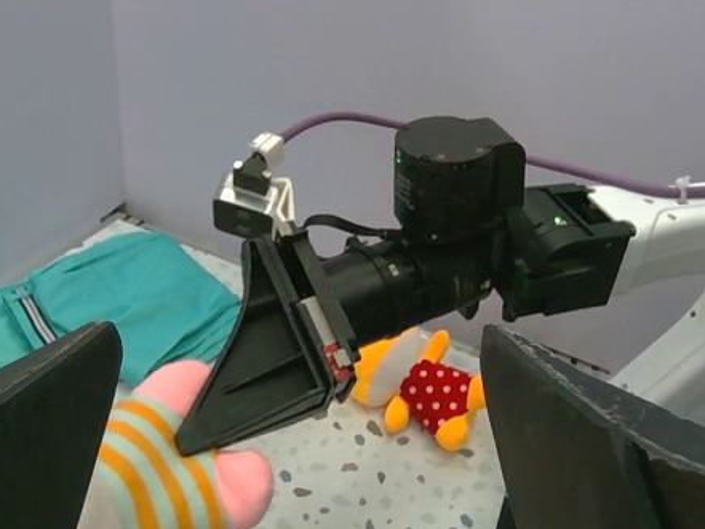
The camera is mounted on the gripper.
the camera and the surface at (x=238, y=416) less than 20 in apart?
yep
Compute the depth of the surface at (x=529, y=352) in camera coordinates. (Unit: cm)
12.1 cm
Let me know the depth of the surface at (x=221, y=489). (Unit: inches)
12.0 in
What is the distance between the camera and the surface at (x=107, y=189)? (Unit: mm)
1042 mm
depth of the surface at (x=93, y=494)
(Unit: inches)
10.0 in
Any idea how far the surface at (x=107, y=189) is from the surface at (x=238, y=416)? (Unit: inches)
32.6 in
